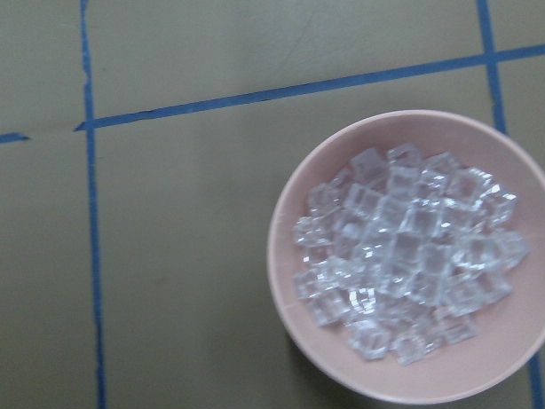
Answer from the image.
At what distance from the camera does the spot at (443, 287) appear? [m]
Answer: It's 0.320 m away.
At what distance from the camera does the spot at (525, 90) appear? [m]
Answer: It's 0.374 m away.
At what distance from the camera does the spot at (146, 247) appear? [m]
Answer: It's 0.418 m away.
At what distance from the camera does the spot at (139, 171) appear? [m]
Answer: It's 0.426 m away.
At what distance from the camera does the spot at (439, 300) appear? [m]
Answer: It's 0.321 m away.
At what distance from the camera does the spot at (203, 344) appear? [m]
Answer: It's 0.401 m away.
